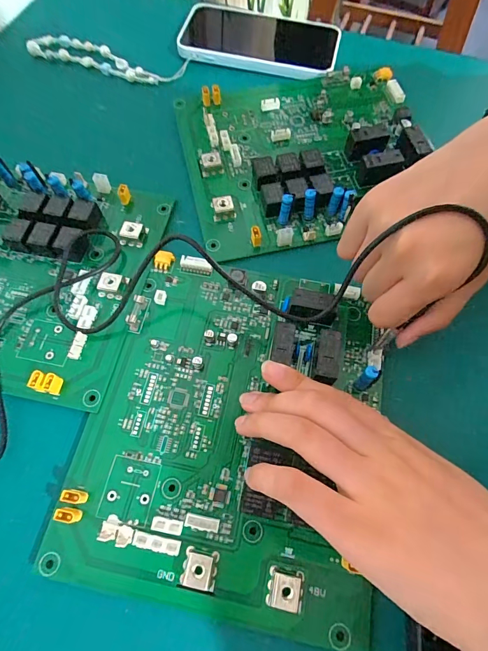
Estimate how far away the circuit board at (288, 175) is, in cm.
29.6
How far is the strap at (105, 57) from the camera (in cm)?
35.8
